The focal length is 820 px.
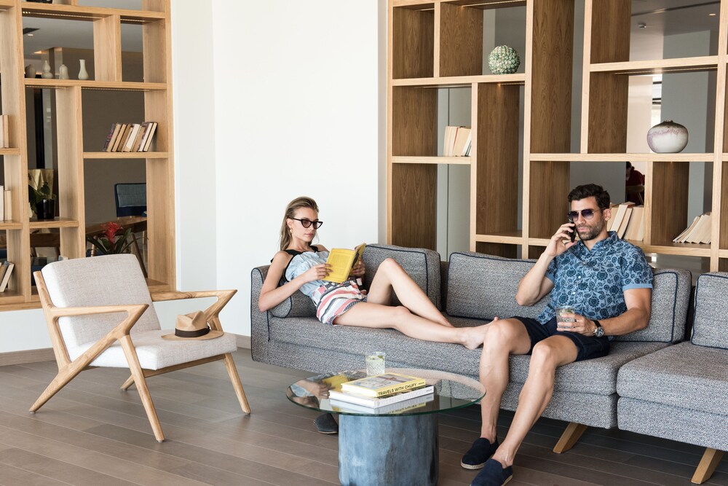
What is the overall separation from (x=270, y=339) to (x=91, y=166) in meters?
2.43

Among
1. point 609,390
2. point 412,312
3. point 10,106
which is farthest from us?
point 10,106

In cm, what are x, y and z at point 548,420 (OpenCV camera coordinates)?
(96, 92, 426)

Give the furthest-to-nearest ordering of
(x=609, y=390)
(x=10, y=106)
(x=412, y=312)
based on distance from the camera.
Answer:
(x=10, y=106)
(x=412, y=312)
(x=609, y=390)

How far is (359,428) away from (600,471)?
1.13 metres

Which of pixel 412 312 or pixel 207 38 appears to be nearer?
pixel 412 312

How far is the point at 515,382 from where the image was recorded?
3.68 metres

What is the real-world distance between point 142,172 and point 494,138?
284 centimetres

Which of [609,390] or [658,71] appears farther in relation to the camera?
[658,71]

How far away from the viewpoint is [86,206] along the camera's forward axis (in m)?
5.90

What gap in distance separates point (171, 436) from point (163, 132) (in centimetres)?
278

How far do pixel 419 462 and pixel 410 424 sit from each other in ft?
0.55

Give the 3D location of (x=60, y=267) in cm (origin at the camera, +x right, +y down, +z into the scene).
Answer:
(-162, 13, 436)

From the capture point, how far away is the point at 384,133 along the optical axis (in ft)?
17.3

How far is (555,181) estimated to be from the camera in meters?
4.89

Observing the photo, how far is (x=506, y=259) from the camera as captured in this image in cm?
445

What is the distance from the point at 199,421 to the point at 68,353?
2.53 feet

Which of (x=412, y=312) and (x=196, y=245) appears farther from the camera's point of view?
(x=196, y=245)

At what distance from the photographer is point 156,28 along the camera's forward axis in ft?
19.8

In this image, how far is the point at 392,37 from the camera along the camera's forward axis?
5.16m

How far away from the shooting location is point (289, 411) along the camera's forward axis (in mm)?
4402

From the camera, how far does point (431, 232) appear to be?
5586 millimetres

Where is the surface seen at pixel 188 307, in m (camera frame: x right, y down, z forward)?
(-1.31, 0.48, 6.09)
